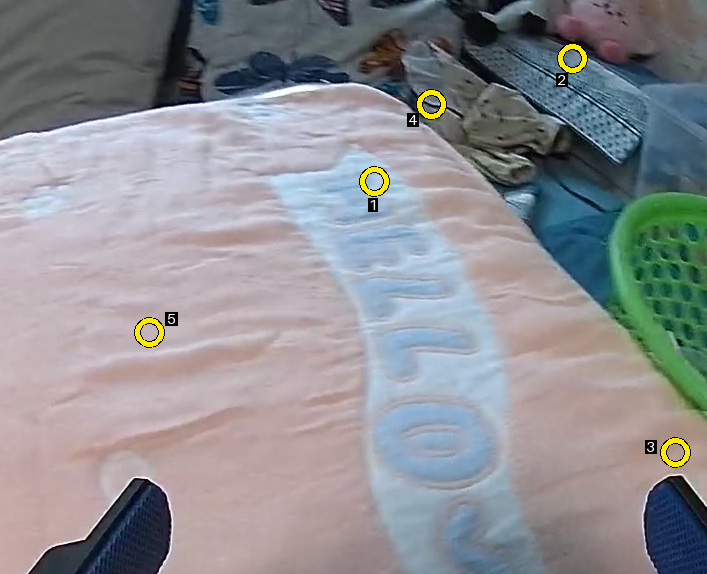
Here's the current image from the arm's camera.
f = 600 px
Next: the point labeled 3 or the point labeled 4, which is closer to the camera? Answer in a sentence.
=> The point labeled 3 is closest.
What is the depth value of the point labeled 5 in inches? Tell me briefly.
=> Maybe 12.5 inches.
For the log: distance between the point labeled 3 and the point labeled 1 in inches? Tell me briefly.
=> Close to 11.3 inches.
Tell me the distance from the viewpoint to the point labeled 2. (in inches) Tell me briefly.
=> Approximately 42.9 inches.
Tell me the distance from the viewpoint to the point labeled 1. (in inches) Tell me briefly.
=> 17.6 inches from the camera.
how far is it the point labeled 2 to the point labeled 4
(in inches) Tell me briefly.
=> Best guess: 12.3 inches.
